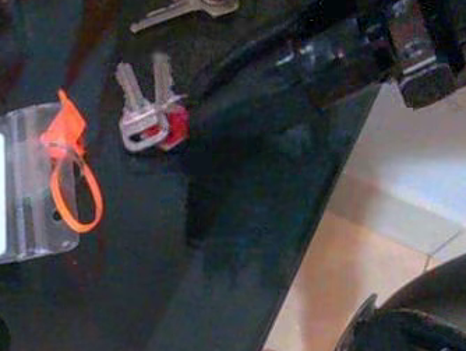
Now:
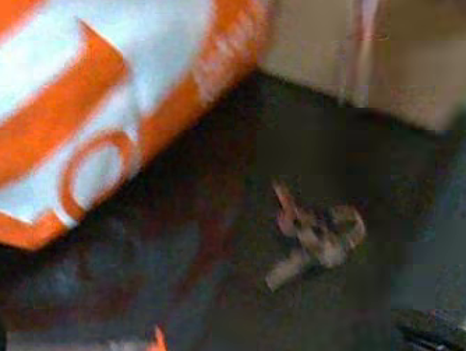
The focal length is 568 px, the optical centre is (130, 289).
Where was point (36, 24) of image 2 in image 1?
out of view
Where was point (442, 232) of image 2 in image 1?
out of view
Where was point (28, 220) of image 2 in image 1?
out of view
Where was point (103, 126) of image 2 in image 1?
out of view
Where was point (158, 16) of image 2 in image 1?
out of view
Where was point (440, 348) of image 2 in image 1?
on the gripper
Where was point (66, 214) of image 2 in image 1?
out of view
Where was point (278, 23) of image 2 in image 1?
out of view
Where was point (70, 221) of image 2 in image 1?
out of view
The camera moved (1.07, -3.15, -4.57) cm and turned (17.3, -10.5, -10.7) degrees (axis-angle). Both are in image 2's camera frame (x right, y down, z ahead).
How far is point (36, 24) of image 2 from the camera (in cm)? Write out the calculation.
Match in image 1: out of view, so can't triangulate
Depth: about 26.5 cm
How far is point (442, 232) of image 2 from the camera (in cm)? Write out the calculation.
Match in image 1: out of view, so can't triangulate
Depth: about 34.4 cm
